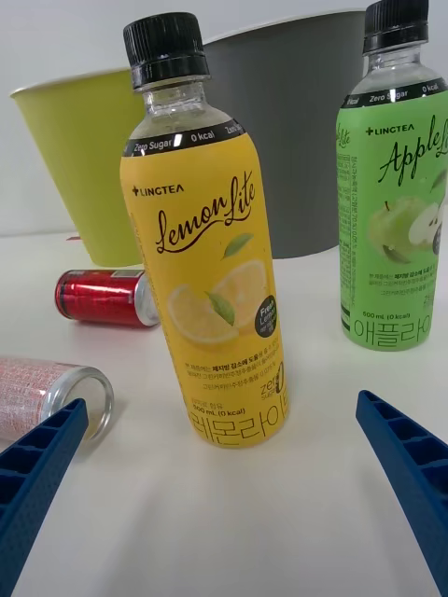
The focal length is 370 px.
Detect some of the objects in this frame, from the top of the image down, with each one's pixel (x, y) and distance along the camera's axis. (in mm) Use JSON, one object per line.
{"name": "gray bucket", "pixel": [287, 83], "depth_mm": 337}
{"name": "yellow-green bucket", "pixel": [81, 127], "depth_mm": 409}
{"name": "green bottle", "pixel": [392, 129], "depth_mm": 190}
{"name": "yellow bottle", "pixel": [190, 174], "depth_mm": 137}
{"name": "red can", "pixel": [114, 297], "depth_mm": 334}
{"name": "pink can", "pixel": [31, 391], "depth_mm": 210}

